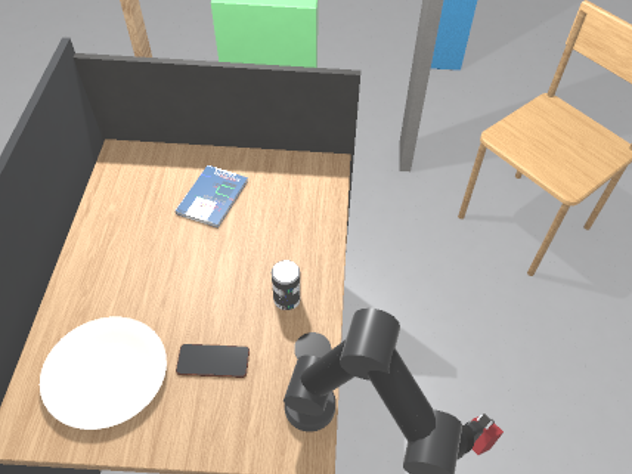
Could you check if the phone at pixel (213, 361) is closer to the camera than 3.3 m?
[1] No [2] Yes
[2]
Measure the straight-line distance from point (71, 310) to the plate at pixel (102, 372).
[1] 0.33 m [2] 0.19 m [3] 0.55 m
[2]
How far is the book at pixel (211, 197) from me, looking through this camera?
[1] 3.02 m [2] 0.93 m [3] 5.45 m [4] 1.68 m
[4]
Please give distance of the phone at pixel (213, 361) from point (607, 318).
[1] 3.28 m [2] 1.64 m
[2]
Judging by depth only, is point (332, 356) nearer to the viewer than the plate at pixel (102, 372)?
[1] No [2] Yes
[2]
